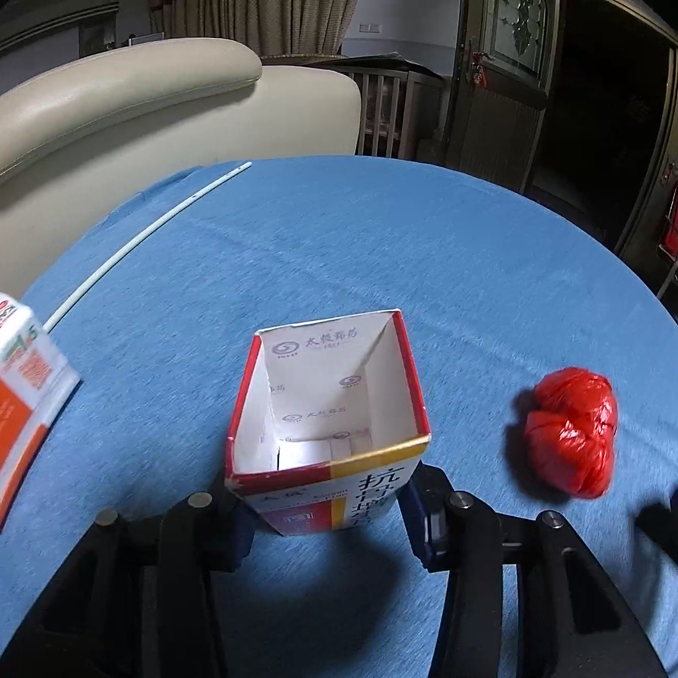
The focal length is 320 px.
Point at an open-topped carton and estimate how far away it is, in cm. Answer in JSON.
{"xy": [327, 433], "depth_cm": 13.6}
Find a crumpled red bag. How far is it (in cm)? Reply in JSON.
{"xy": [570, 431], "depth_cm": 13.1}
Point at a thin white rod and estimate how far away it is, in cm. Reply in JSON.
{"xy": [145, 235], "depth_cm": 30.0}
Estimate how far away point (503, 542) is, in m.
0.062
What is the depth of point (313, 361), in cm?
11.4
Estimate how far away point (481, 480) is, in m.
0.149
